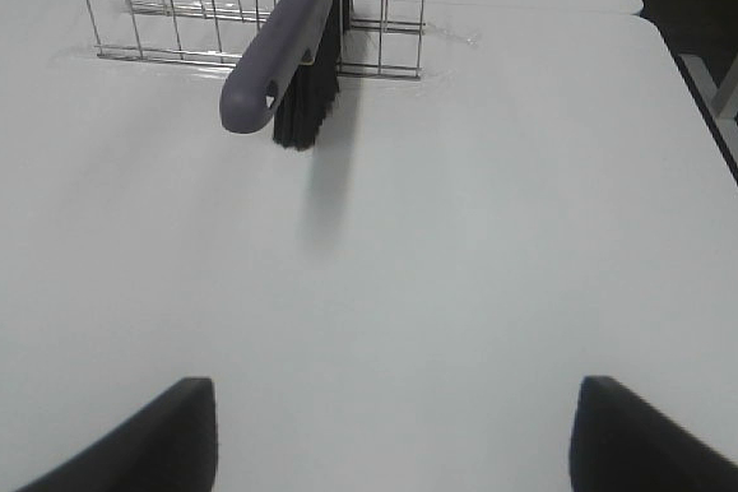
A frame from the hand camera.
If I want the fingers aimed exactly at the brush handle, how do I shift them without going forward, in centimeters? 6.1 centimetres to the left, 5.5 centimetres up
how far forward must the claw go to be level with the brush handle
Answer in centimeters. 31.4 centimetres
